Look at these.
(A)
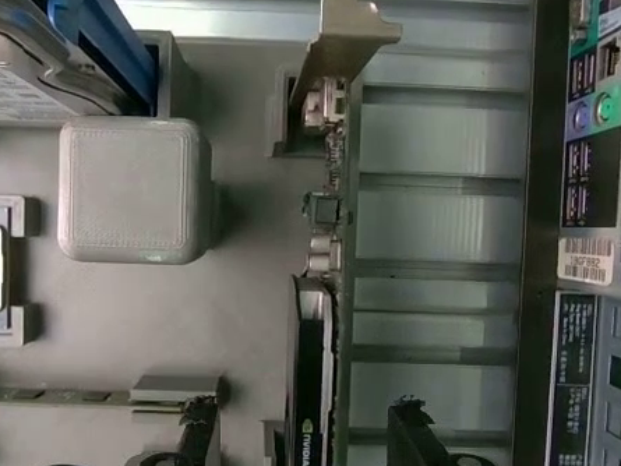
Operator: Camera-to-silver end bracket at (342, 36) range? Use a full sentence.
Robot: In this image, the depth of the silver end bracket at (342, 36) is roughly 132 millimetres.
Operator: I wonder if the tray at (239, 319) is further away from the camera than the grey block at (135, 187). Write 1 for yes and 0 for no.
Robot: 1
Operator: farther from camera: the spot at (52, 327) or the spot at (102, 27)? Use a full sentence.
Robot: Checking the spot at (52, 327) against the spot at (102, 27), the farther from the camera turns out to be the spot at (52, 327).
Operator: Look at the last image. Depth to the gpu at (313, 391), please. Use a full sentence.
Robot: In camera coordinates, the gpu at (313, 391) has a depth of 176 millimetres.
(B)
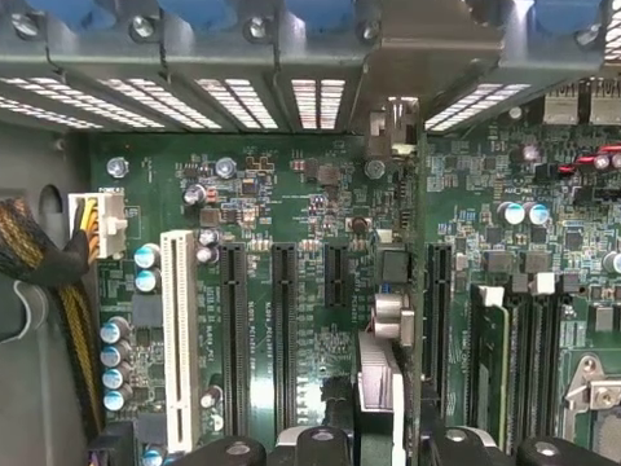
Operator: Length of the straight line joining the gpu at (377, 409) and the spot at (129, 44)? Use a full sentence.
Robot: The Euclidean distance from the gpu at (377, 409) to the spot at (129, 44) measures 97 millimetres.
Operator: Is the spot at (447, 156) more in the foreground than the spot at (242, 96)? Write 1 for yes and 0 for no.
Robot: 0
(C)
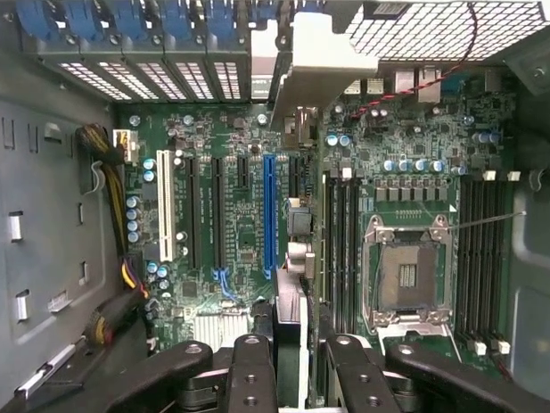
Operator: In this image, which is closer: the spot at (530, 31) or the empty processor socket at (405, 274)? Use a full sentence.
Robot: The nearer to the camera, of the spot at (530, 31) and the empty processor socket at (405, 274), is the spot at (530, 31).
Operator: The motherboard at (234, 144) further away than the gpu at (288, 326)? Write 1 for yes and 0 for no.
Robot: 1
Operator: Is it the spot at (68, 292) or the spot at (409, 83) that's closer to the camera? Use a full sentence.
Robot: The spot at (68, 292) and the spot at (409, 83) differ in depth, and the closer of them is the spot at (68, 292).
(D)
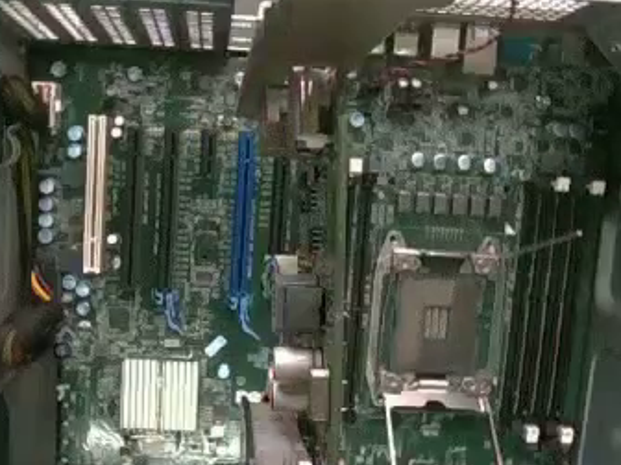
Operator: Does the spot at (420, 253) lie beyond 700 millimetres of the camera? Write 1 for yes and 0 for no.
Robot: 0
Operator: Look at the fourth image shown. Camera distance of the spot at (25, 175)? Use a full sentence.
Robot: From the lens, the spot at (25, 175) is about 379 millimetres away.
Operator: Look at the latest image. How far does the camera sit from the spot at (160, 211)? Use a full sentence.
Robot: The depth of the spot at (160, 211) is 402 millimetres.
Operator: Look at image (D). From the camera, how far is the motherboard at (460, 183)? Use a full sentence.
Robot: The distance between the camera and the motherboard at (460, 183) comes out to 426 millimetres.
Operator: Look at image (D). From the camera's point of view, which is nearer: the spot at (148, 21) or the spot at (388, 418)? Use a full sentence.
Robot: Comparing the spot at (148, 21) and the spot at (388, 418), the smaller distance from the camera belongs to the spot at (148, 21).
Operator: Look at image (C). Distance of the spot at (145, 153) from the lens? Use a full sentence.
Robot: Looking through the camera, the spot at (145, 153) is about 277 millimetres away.
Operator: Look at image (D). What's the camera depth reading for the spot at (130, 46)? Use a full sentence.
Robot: Measured from the camera, the spot at (130, 46) is 392 millimetres away.
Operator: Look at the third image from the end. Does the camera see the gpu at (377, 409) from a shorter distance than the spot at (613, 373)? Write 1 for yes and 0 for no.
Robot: 1
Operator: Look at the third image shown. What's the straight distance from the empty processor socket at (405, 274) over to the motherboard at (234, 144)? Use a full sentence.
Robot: A string stretched from the empty processor socket at (405, 274) to the motherboard at (234, 144) would measure 178 millimetres.
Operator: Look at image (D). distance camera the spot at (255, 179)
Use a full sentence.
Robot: The camera sees the spot at (255, 179) at a depth of 410 millimetres.
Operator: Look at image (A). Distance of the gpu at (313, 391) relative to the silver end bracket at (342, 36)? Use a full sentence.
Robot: As the crow flies, the silver end bracket at (342, 36) to the gpu at (313, 391) is 107 millimetres.
